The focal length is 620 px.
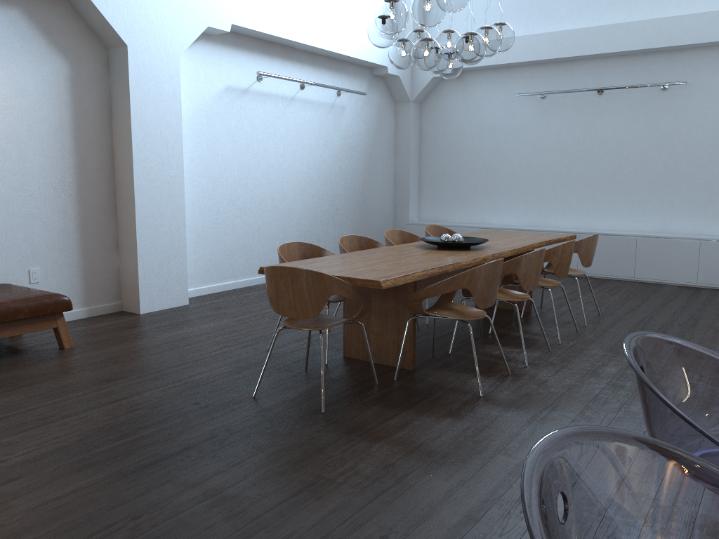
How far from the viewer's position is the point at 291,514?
8.21ft

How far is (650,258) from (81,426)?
281 inches

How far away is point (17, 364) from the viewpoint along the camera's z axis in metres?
4.48

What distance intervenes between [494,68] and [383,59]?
1.70 metres

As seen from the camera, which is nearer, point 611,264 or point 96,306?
point 96,306

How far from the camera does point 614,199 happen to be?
868 centimetres

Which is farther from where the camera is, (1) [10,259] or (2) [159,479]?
(1) [10,259]

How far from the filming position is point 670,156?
8.22m

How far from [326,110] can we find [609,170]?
402 cm

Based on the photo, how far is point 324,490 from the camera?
269 cm

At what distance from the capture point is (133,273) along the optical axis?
6124 mm

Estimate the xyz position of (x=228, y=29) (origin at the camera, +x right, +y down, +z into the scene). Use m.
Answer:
(-1.42, -2.60, 6.74)

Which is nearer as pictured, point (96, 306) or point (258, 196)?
point (96, 306)

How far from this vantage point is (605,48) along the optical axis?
824 centimetres

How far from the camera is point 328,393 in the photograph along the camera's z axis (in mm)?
3913

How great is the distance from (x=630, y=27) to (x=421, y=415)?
6759 millimetres

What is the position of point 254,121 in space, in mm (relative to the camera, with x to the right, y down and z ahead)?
(-1279, -1801, 7587)

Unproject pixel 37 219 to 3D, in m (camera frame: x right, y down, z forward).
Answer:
(-2.85, -0.44, 5.52)

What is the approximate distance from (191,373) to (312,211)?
4639mm

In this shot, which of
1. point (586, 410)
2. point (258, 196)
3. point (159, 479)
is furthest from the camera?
point (258, 196)

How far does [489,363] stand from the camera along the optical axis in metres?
4.57

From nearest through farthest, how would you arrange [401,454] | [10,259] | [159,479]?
[159,479], [401,454], [10,259]

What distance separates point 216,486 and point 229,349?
7.32ft
